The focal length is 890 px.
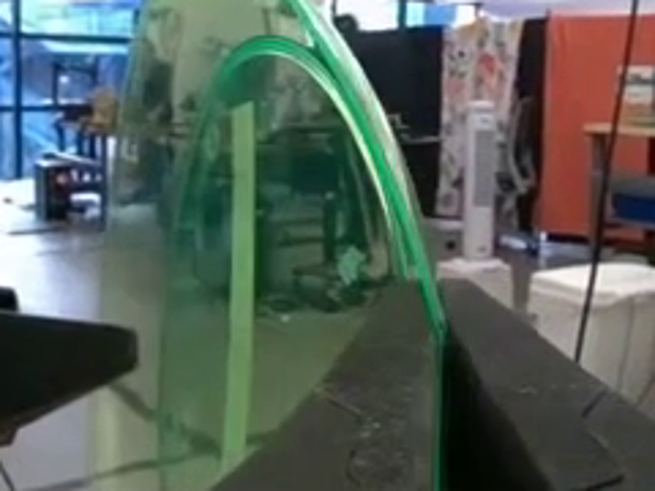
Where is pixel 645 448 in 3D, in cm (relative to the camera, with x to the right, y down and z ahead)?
(2.3, 1.5, 6.6)

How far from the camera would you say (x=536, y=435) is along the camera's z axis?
0.07 meters

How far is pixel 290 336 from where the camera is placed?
0.496 ft

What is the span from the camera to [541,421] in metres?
0.07

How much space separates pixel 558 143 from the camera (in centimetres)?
548.3

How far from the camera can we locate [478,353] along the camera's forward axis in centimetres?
8.5

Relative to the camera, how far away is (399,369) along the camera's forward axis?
0.08m

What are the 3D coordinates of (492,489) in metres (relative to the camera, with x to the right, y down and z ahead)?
(0.015, 0.021, 0.081)

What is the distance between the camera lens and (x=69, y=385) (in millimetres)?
233

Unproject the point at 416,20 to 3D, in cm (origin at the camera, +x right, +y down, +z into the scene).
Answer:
(58.0, -146.5, 564.2)

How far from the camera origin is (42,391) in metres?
0.23

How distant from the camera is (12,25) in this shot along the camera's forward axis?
5530mm
